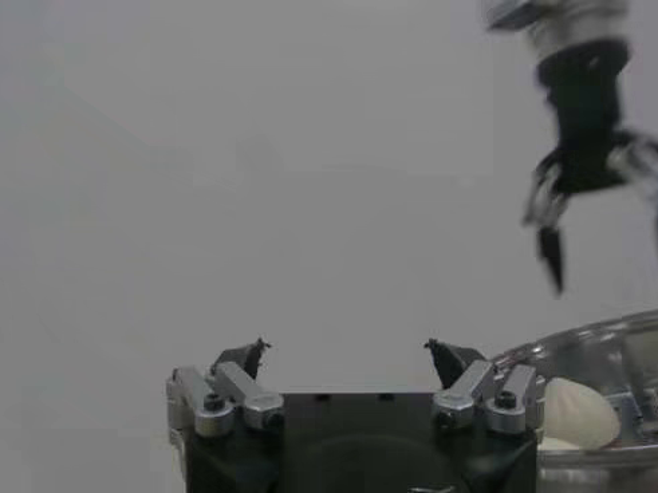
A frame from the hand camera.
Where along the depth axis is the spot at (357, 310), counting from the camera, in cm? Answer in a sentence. The spot at (357, 310) is at a depth of 66.8 centimetres.
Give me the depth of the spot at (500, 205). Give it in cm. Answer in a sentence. In this image, the depth of the spot at (500, 205) is roughly 67.1 centimetres.
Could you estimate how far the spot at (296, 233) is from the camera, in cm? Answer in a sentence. The spot at (296, 233) lies at roughly 67.6 centimetres from the camera.
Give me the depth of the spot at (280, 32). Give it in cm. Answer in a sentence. Relative to the camera, the spot at (280, 32) sits at a depth of 70.1 centimetres.
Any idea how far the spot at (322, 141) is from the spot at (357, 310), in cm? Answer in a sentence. A straight line from the spot at (322, 141) to the spot at (357, 310) would be 26.5 centimetres long.
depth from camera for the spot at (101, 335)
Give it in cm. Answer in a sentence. In camera coordinates, the spot at (101, 335) has a depth of 66.2 centimetres.
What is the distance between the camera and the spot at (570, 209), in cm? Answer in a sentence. The depth of the spot at (570, 209) is 66.4 centimetres.
